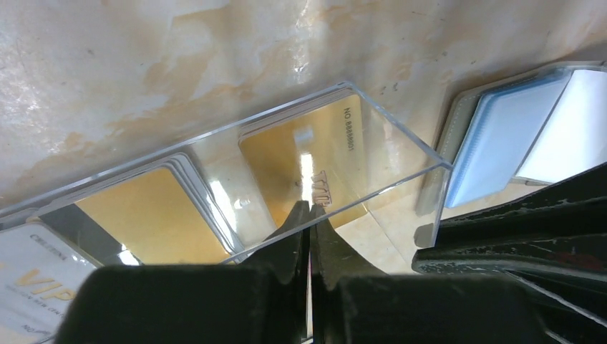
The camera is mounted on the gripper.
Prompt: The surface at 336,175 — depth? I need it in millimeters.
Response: about 151 mm

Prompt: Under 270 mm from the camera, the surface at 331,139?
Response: yes

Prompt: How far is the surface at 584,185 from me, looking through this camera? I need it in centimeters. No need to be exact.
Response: about 10 cm

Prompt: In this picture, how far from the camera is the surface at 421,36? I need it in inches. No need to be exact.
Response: about 5 in

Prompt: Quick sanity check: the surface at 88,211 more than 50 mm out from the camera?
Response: yes

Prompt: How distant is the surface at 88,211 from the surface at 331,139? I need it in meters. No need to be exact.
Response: about 0.10 m

